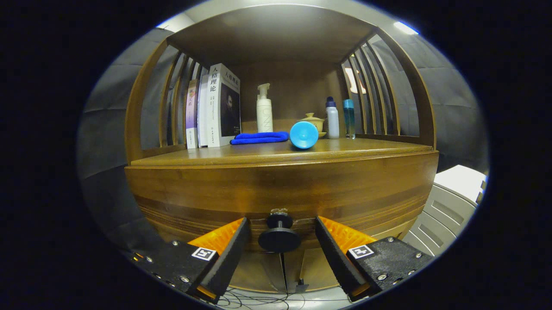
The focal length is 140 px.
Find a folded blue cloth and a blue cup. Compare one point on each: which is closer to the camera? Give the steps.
Folded blue cloth: at (260, 138), depth ≈ 32.6 cm
Blue cup: at (303, 135), depth ≈ 14.7 cm
Depths: 14.7 < 32.6
Closer: blue cup
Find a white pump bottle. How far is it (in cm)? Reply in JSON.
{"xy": [264, 110], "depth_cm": 36.1}
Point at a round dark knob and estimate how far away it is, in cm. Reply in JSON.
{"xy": [279, 237], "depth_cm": 10.3}
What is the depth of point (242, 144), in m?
0.330
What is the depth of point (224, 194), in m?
0.135
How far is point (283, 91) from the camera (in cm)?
44.5
